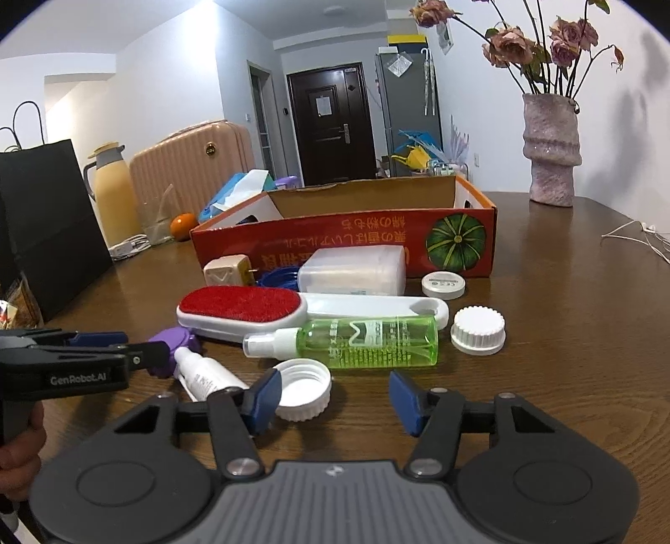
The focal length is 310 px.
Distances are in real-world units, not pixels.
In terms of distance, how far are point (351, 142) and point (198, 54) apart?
2.595 m

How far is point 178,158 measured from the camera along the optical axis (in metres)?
0.569

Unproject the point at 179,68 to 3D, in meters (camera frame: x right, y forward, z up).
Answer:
(-1.502, 2.053, 2.207)

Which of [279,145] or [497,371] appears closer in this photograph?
[497,371]

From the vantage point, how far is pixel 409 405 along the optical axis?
9.6cm

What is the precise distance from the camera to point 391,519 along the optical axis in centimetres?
4.1

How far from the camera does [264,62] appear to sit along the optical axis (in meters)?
3.067

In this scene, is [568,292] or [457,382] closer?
[457,382]

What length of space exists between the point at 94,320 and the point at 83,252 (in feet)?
0.860

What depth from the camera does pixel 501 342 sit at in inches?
7.44

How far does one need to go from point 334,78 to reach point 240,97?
1.815 meters

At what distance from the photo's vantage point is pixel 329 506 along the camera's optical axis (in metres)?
0.044

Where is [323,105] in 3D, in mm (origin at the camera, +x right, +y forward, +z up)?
(-208, 3882, 2833)

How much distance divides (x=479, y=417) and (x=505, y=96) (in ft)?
4.961

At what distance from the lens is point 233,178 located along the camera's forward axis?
22.29 inches

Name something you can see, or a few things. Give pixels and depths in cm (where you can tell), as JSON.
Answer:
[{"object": "upturned white cap", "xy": [304, 387], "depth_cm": 16.9}, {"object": "black bag", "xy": [45, 226]}, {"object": "white ridged cap", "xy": [478, 329], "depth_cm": 18.8}, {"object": "vase", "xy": [550, 155], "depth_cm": 45.5}, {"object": "green bottle", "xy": [364, 343], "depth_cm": 17.9}]

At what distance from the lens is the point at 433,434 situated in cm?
6.8

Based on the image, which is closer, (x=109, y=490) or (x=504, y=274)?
(x=109, y=490)
